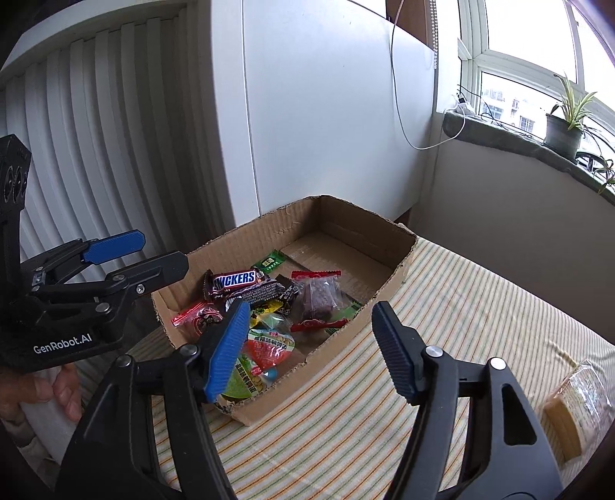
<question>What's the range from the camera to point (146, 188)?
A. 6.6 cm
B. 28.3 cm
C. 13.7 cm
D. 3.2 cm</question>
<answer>B</answer>
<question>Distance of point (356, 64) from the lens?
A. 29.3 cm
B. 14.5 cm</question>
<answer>A</answer>
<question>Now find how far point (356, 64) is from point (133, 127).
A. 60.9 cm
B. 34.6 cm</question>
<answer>B</answer>
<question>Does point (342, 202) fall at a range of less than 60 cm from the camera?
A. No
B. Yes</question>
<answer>B</answer>
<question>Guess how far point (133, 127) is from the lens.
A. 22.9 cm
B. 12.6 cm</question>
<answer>A</answer>
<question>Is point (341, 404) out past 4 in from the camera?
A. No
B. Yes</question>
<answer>B</answer>
